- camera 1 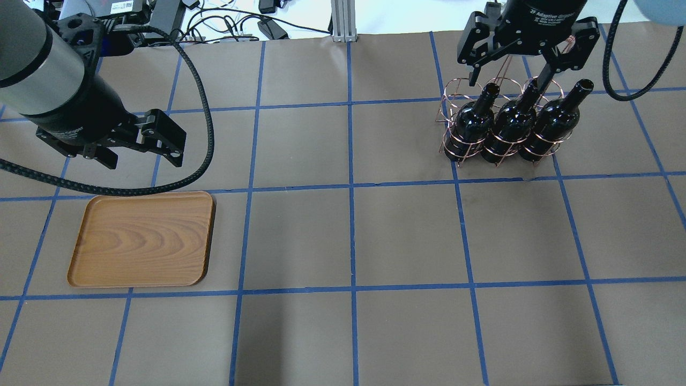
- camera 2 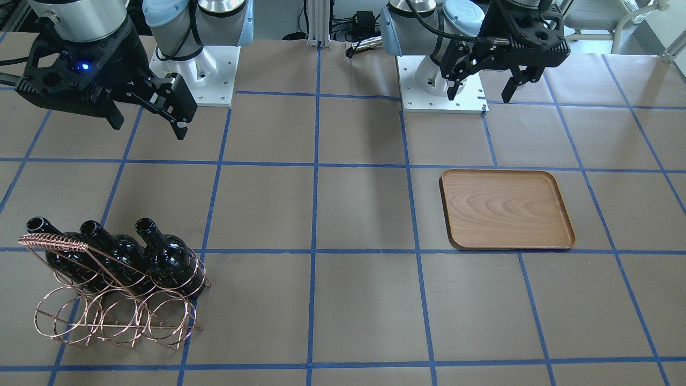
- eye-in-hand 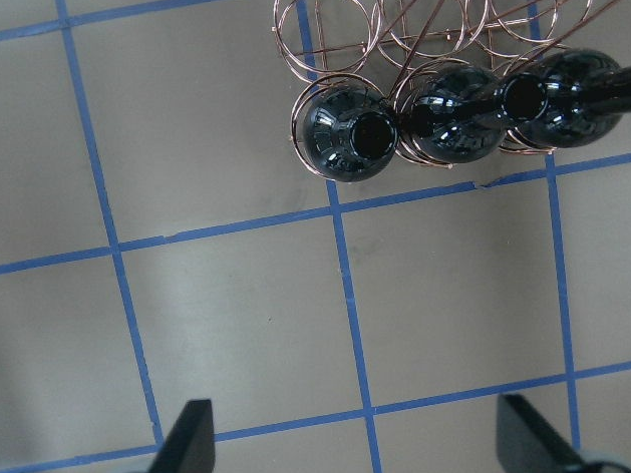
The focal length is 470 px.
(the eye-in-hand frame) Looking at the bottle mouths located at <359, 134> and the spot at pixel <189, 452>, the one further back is the bottle mouths located at <359, 134>.
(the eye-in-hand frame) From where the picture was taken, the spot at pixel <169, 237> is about 50.9 cm away.
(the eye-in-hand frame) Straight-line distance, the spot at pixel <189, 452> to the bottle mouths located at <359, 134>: 17.8 cm.
